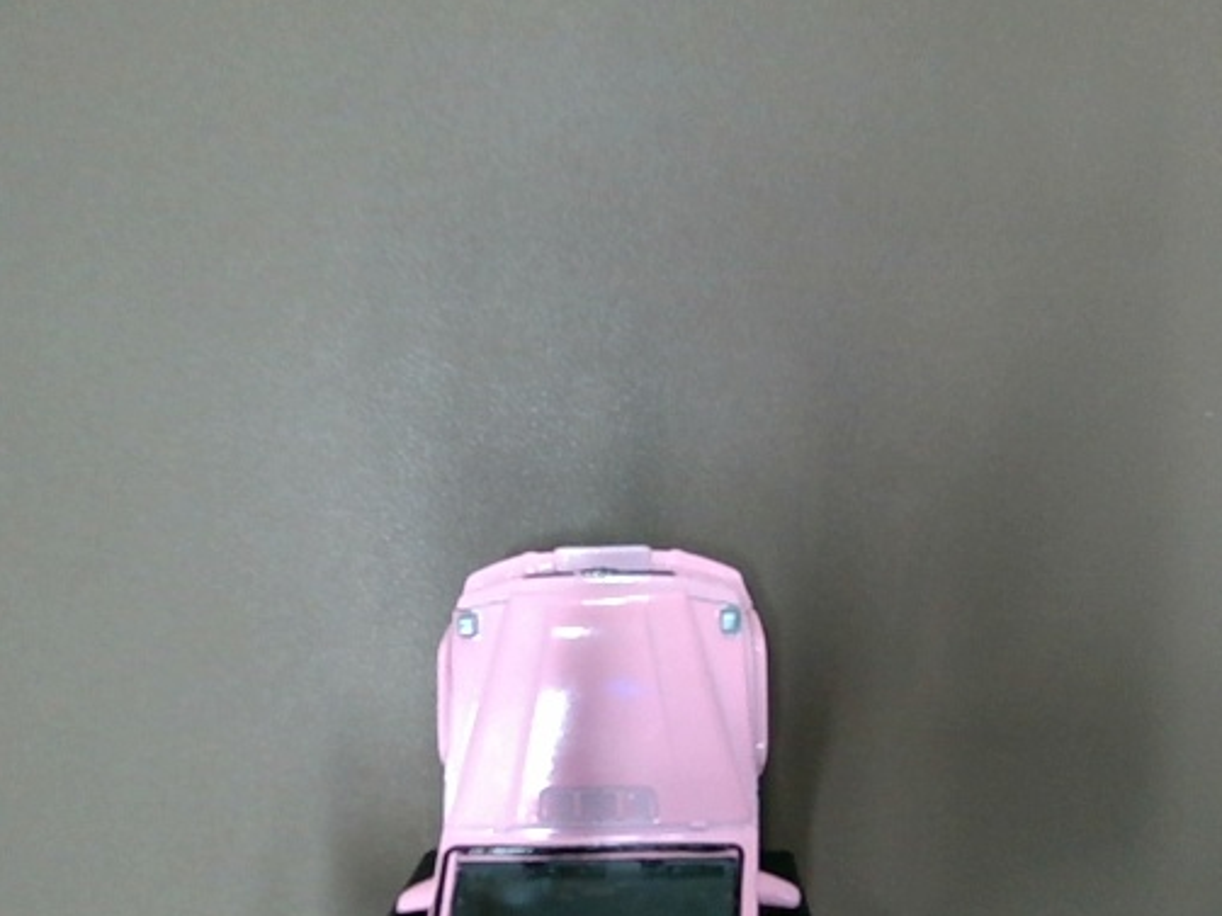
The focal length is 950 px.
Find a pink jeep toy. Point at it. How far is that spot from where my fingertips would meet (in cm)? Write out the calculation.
Where the fingertips would meet: pixel (606, 898), depth ≈ 16.4 cm
Pink jeep toy: pixel (601, 671), depth ≈ 13.8 cm
Ahead = object depth − fingertip depth = 13.8 − 16.4 = -2.6 cm
Right of the fingertips ≈ 0.1 cm
Down from the fingertips ≈ -4.3 cm
Distance = √(ahead² + right² + down²) = √((-2.6)² + 0.1² + (-4.3)²) = 5.0 cm
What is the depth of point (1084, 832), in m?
0.168
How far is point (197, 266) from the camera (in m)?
0.169
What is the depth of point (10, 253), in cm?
16.9
